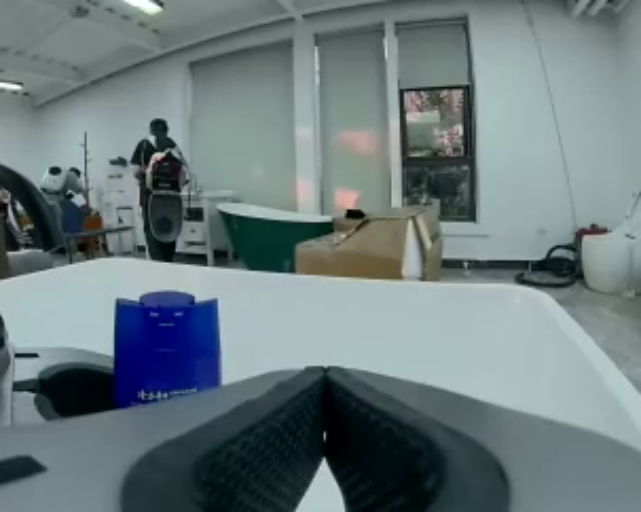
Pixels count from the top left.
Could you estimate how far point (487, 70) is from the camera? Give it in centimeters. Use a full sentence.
Point (487, 70) is at a depth of 250.1 centimeters.

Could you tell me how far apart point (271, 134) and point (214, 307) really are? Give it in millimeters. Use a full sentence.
The real-world distance between point (271, 134) and point (214, 307) is approximately 3489 millimeters.

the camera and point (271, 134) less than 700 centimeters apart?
Yes.

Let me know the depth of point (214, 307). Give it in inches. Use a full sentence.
The distance from the camera to point (214, 307) is 6.1 inches.

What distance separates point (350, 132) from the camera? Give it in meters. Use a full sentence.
Measured from the camera, point (350, 132) is 3.148 meters away.

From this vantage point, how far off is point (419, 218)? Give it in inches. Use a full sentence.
In camera coordinates, point (419, 218) has a depth of 64.3 inches.

